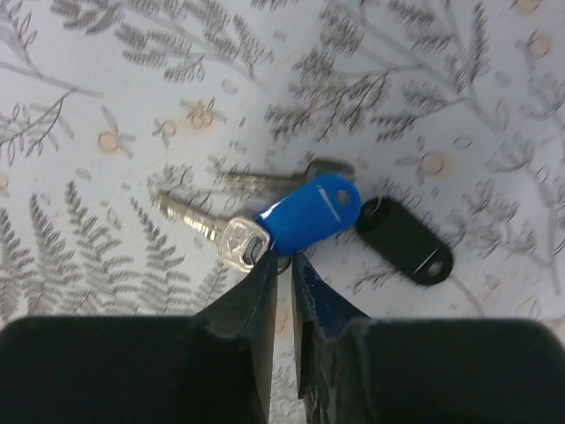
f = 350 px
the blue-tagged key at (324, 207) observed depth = 13 centimetres.
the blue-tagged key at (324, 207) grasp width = 2 centimetres.
